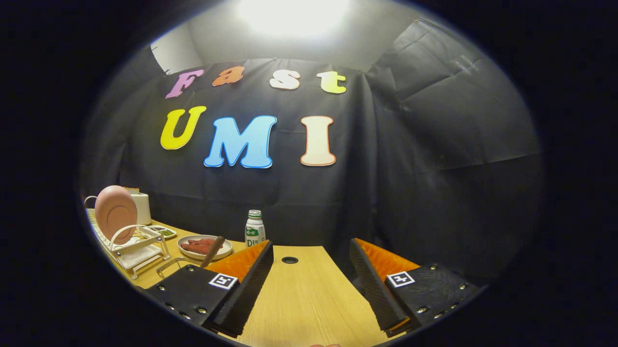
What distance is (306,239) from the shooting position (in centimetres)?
66.6

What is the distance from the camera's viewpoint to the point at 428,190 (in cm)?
51.2

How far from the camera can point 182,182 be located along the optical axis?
23.12 inches

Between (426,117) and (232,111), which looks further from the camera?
(232,111)

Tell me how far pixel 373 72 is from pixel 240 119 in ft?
3.029

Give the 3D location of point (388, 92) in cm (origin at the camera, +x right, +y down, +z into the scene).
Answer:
(42.2, -56.9, 69.1)

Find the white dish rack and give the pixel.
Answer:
[138, 251]

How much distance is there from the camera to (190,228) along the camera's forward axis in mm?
558

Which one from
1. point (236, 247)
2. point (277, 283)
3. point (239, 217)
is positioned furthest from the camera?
point (239, 217)

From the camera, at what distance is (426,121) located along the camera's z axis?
50.5cm

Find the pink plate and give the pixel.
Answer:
(114, 213)

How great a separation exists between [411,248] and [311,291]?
1.644ft

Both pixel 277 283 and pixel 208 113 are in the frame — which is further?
pixel 208 113

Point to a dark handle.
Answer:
[214,251]

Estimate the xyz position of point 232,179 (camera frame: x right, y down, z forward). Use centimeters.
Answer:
(-37.1, -0.4, 65.6)

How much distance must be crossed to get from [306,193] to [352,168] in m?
0.267

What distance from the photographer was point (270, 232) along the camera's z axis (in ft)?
2.111

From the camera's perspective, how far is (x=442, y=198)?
0.450 m

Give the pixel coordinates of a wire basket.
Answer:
[168,265]

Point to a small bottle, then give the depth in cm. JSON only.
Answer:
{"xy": [254, 228], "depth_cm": 37.6}

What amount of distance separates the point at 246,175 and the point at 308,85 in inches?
27.91

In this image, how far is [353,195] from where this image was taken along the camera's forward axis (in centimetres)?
74.0
